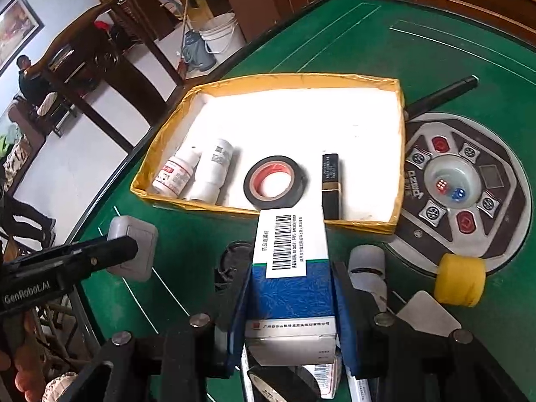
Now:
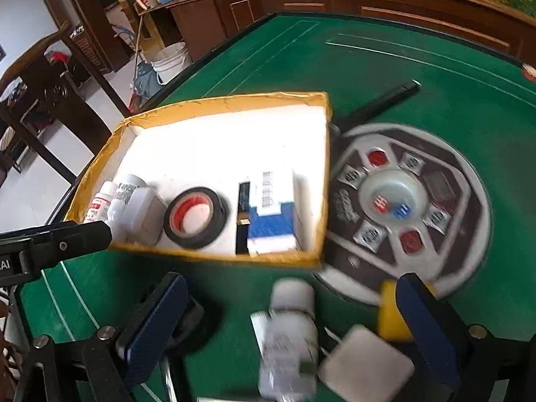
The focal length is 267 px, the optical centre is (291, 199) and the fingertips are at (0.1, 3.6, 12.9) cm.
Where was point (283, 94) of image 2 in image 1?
[357, 76]
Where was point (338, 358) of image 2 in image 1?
[404, 316]
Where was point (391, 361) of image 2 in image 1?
[445, 323]
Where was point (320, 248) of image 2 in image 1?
[397, 219]
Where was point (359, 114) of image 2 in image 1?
[425, 102]
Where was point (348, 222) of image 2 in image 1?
[413, 199]
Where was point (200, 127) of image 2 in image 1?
[275, 99]
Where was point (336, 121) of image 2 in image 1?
[406, 107]
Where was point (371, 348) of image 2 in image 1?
[431, 310]
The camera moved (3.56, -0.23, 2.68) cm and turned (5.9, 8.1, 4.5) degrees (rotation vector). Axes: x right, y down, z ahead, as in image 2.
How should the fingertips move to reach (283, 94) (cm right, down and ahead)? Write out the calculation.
In image 1: (357, 76)
Lens distortion: too large to triangulate
Estimated depth ~ 27.6 cm
Right of the camera ~ -1.0 cm
Down from the camera ~ -11.5 cm
From the fingertips = (right, down, depth) - fingertips = (-1.0, -11.5, 27.6) - (0.1, 3.6, 12.9) = (-1.1, -15.1, 14.7) cm
Between the fingers? no
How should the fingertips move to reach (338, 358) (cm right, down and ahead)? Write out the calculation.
In image 1: (404, 316)
Lens distortion: too large to triangulate
Estimated depth ~ 14.4 cm
Right of the camera ~ 3.0 cm
Down from the camera ~ 10.0 cm
From the fingertips = (right, down, depth) - fingertips = (3.0, 10.0, 14.4) - (0.1, 3.6, 12.9) = (2.9, 6.4, 1.5) cm
Between the fingers? no
